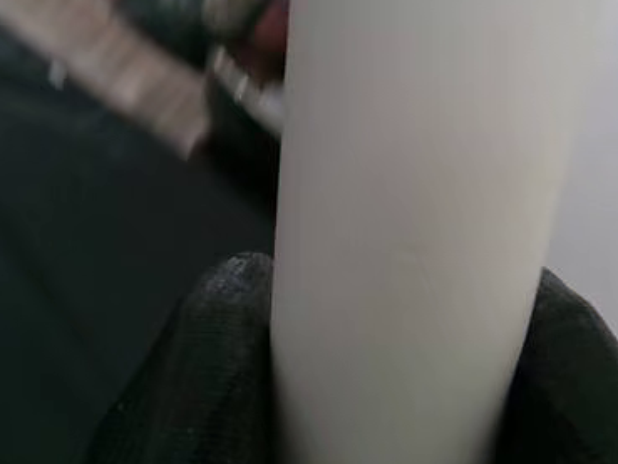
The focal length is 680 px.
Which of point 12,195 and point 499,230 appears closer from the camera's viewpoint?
point 499,230

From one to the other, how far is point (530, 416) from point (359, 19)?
4.3cm

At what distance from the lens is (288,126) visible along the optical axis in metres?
0.068

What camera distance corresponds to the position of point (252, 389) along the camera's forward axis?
0.068 metres

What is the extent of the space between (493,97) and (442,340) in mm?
23

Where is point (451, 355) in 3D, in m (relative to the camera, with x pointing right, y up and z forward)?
(0.014, -0.012, 0.066)

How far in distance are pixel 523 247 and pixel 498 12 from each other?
0.86 inches

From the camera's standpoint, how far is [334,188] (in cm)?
6.3

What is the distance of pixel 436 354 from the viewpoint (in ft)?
0.214

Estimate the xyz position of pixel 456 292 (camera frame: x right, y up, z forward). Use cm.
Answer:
(1.4, -0.6, 6.3)

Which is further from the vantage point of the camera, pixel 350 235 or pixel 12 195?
pixel 12 195

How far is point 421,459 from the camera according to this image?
0.070 metres

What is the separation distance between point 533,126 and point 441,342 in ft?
0.072

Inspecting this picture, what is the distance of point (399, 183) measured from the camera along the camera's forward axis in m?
0.061

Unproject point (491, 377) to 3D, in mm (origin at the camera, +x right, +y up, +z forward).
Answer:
(18, -15, 69)

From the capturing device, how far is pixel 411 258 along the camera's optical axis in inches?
2.45

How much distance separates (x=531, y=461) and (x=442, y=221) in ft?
0.091

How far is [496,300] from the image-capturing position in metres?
0.065

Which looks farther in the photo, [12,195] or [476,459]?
[12,195]

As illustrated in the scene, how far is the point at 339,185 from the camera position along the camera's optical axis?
63mm
